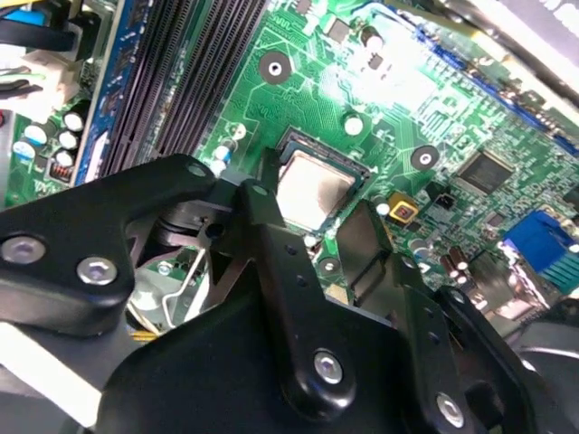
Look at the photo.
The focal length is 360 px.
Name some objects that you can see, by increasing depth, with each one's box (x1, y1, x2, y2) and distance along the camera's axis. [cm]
blue RAM stick: [72, 0, 154, 185]; 10.5 cm
green motherboard: [6, 0, 579, 289]; 14.3 cm
green motherboard: [5, 116, 65, 207]; 15.8 cm

